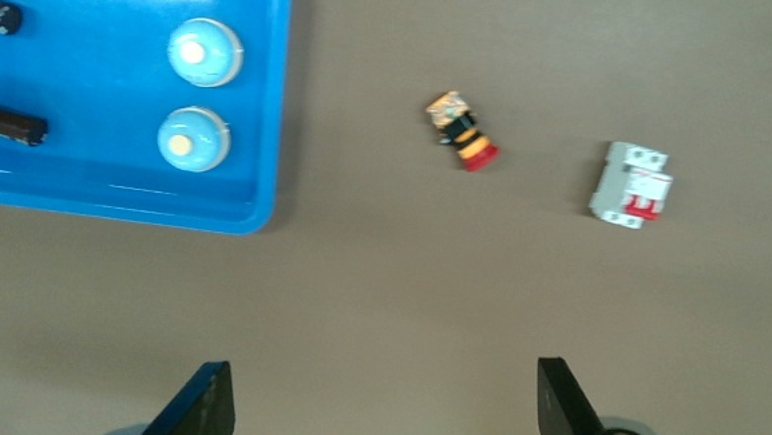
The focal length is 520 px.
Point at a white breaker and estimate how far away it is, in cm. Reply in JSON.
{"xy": [628, 198], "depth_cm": 47.4}
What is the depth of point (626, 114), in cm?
52.2
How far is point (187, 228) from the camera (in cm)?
54.8
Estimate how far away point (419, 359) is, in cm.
58.4
